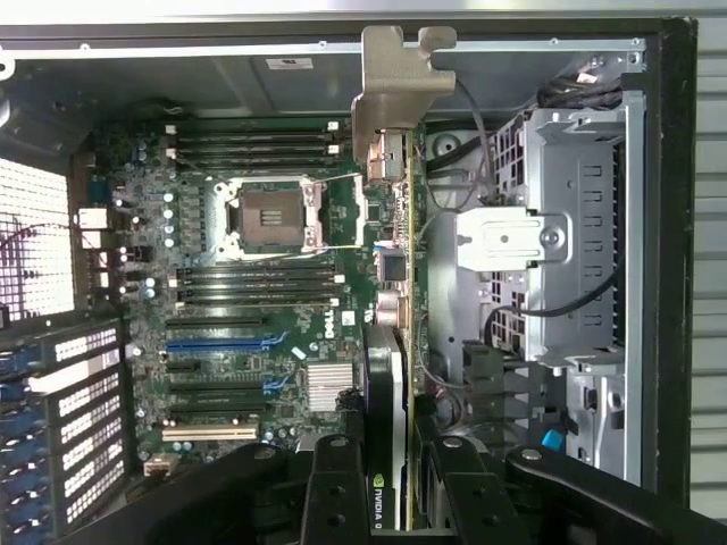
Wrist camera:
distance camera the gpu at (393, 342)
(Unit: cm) 14.5 cm.
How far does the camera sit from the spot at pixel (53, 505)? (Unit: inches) 12.3 in.
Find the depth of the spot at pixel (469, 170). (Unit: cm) 43.1 cm.
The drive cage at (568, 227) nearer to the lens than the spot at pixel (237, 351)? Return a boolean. True
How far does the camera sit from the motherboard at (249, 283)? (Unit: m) 0.413 m.
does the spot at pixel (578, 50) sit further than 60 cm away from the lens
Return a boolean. False
